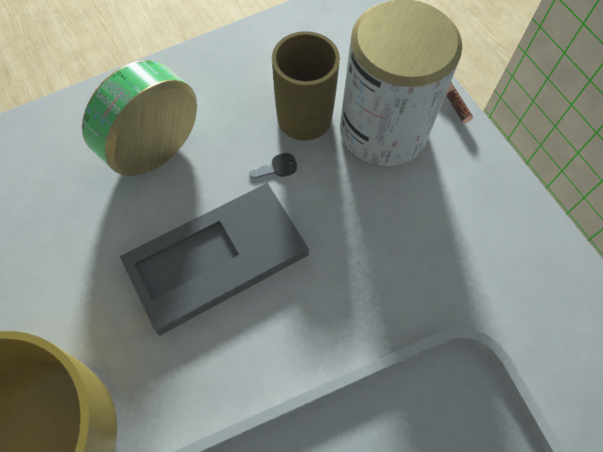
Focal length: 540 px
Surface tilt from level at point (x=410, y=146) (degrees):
90 degrees
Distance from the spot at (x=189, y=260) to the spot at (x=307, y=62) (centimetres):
18.2 cm
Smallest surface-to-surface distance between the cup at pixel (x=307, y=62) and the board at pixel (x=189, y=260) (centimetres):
5.3 cm
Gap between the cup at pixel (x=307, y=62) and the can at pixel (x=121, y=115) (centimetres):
6.1 cm
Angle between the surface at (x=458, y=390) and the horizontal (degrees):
0 degrees
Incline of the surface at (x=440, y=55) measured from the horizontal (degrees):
0 degrees
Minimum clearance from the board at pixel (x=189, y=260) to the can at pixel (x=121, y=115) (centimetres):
5.4 cm
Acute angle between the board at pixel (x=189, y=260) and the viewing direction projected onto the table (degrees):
59 degrees
